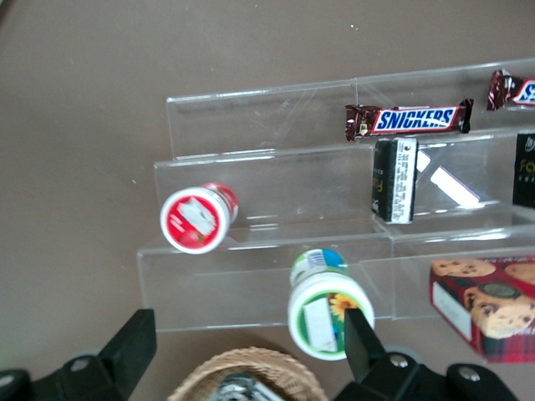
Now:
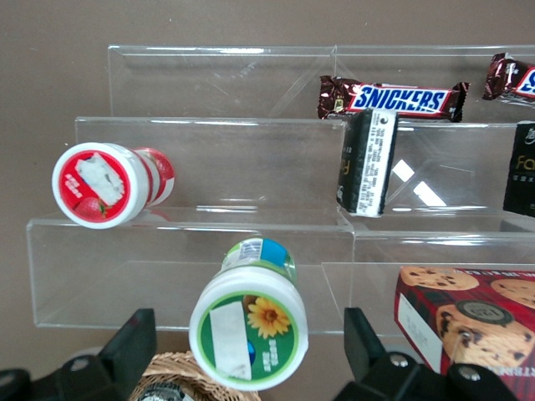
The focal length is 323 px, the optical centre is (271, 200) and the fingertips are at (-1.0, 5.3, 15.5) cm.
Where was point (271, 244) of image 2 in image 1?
[328, 252]
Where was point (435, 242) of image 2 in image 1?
[457, 239]
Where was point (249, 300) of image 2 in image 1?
[330, 296]
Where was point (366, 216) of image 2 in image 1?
[399, 223]
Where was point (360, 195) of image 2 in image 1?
[393, 207]
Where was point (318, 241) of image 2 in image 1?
[363, 246]
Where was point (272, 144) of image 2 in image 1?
[313, 170]
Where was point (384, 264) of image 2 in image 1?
[414, 258]
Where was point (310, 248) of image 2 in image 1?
[357, 252]
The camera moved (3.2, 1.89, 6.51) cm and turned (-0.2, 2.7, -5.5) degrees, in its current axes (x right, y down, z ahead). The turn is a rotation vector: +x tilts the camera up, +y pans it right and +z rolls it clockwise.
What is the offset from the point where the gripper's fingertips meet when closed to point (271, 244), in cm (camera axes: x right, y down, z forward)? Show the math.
Match in image 1: (328, 252)
Lens distortion: small
Corrected for the turn = (328, 252) rotated by (0.2, -2.7, 5.5) degrees = (307, 255)
Disparity in x = 307 - 271 = 36 px
Pixels from centre = 307 - 271 = 36 px
Depth = (focal length * move right - pixels from centre * move ahead) / disparity = (323 * 3.2 - 36 * 6.51) / 36 = (1033.6 - 234.36) / 36 = 799.24 / 36 = 22.2 cm
Right of the camera = (x - centre x) * depth / focal length = (271 - 271) * 22.2 / 323 = 0.0 cm
Down from the camera = (y - centre y) * depth / focal length = (244 - 200) * 22.2 / 323 = 3.0 cm
Offset = (right, down, depth) - fingertips = (0.0, 3.0, 22.2) - (-1.0, 5.3, 15.5) = (1.0, -2.3, 6.7) cm
If I closed now, would that point be between the fingertips? no
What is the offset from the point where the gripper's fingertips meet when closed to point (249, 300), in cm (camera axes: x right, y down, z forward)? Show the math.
Match in image 1: (330, 296)
Lens distortion: small
Corrected for the turn = (330, 296) rotated by (0.2, -2.7, 5.5) degrees = (305, 299)
Disparity in x = 305 - 249 = 56 px
Pixels from centre = 305 - 271 = 34 px
Depth = (focal length * move right - pixels from centre * move ahead) / disparity = (323 * 3.2 - 34 * 6.51) / 56 = (1033.6 - 221.34) / 56 = 812.26 / 56 = 14.5 cm
Right of the camera = (x - centre x) * depth / focal length = (249 - 271) * 14.5 / 323 = -1.0 cm
Down from the camera = (y - centre y) * depth / focal length = (300 - 200) * 14.5 / 323 = 4.5 cm
Offset = (right, down, depth) - fingertips = (-1.0, 4.5, 14.5) - (-1.0, 5.3, 15.5) = (0.0, -0.8, -1.0) cm
If I closed now, would that point be between the fingertips? yes
